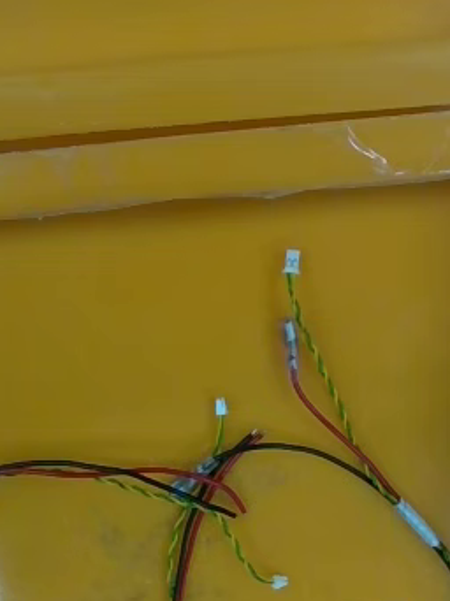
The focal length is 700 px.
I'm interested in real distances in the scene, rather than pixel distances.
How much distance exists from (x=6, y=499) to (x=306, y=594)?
123 mm

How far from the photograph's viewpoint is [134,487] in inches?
10.18

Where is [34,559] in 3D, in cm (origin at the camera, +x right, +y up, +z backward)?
(-7.4, -10.0, -26.5)

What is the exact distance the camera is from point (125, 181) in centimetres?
16.7

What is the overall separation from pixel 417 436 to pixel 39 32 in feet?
0.633

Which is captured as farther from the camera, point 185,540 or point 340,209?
point 185,540

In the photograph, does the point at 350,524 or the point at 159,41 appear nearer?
the point at 159,41

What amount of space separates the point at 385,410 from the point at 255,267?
2.84 inches

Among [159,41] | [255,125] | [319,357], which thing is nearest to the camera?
[255,125]

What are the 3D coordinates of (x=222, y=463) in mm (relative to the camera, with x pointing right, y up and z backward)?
(-1, -60, -258)

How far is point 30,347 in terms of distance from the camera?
243 mm

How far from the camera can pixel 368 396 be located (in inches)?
10.05

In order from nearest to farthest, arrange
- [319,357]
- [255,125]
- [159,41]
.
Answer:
[255,125], [159,41], [319,357]

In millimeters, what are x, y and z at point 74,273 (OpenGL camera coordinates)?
(-52, 9, -237)

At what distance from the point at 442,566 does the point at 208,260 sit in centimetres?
15.3

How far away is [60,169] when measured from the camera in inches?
6.50

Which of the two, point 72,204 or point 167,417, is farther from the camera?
point 167,417

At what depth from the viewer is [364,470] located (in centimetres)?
26.3

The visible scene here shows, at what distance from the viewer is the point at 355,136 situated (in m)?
0.167

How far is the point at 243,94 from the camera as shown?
16.3cm

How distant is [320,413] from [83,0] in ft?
0.527

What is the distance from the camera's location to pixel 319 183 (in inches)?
6.66

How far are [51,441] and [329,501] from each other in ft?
0.349
